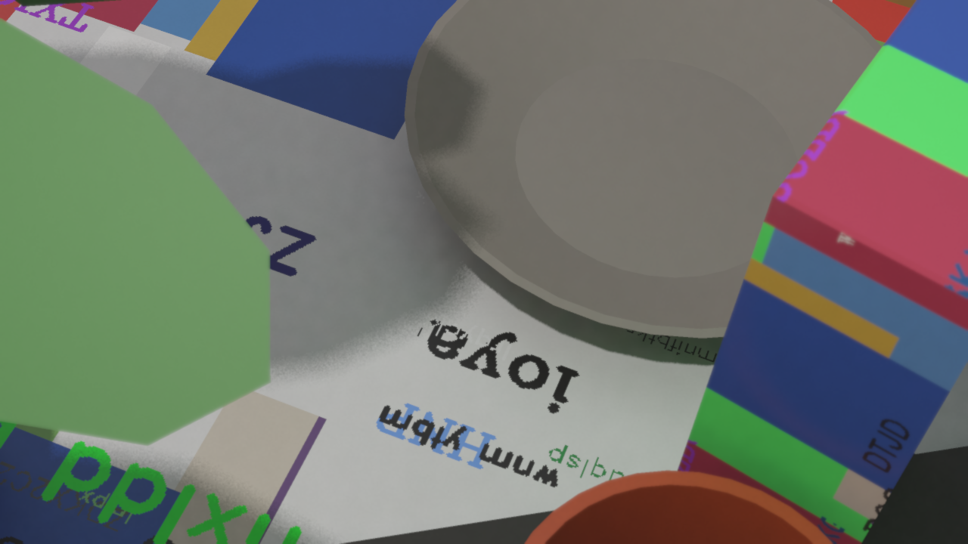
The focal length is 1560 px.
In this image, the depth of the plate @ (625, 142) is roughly 480 mm.
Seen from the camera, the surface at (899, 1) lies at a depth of 897 mm.
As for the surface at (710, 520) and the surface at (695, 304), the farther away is the surface at (695, 304).
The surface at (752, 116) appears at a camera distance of 490 mm.
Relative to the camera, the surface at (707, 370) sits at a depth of 436 mm.
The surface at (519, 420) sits 422 mm from the camera.
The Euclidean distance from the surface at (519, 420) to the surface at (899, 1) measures 563 mm.
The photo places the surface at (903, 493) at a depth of 415 mm.
